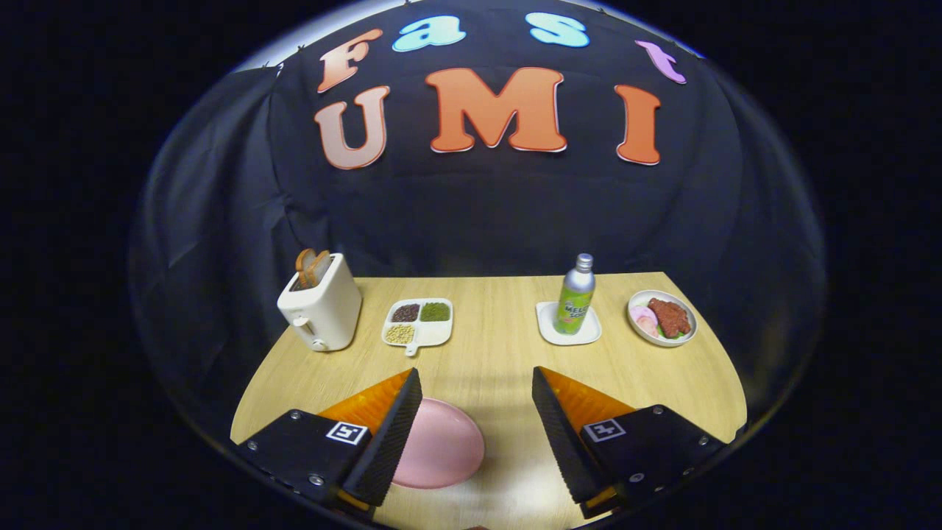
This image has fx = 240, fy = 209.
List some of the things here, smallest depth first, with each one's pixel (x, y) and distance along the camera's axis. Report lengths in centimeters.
1. green bottle: [577, 292], 39.1 cm
2. white toaster: [324, 316], 39.2 cm
3. bread slice: [313, 272], 39.5 cm
4. bread slice: [305, 258], 40.1 cm
5. brown meat: [672, 318], 40.5 cm
6. white divided tray: [435, 333], 48.8 cm
7. orange letter: [489, 132], 49.8 cm
8. orange letter: [336, 152], 56.0 cm

